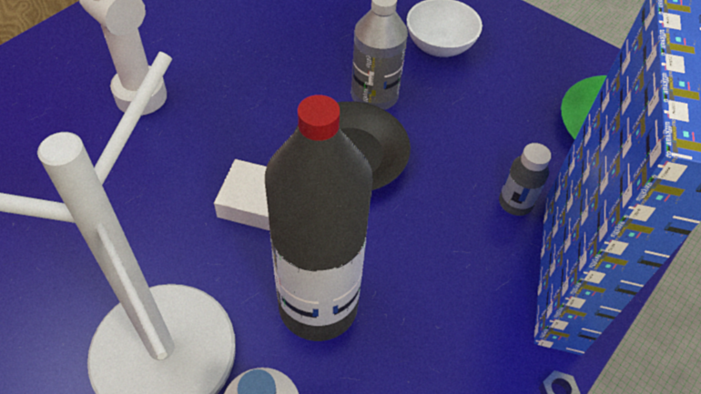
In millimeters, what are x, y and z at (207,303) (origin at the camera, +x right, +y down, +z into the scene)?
(-155, 115, 688)

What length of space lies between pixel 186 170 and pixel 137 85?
134mm

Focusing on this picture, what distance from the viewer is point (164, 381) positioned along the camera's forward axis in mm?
637

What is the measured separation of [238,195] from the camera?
75.1cm

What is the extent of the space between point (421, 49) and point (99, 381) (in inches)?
24.00

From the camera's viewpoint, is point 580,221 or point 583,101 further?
point 583,101

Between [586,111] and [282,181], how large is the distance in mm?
558

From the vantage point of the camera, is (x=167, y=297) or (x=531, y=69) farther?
(x=531, y=69)

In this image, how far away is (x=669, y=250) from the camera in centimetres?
51.2

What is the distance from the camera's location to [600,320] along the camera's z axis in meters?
0.622

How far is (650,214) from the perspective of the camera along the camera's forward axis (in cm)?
48.3

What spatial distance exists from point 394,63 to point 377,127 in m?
0.088

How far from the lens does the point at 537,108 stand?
2.936ft

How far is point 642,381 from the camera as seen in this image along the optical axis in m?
1.344

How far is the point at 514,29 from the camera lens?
38.99 inches

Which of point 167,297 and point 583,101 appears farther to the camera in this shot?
point 583,101

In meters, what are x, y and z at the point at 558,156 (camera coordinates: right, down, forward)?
(0.271, -0.052, 0.846)
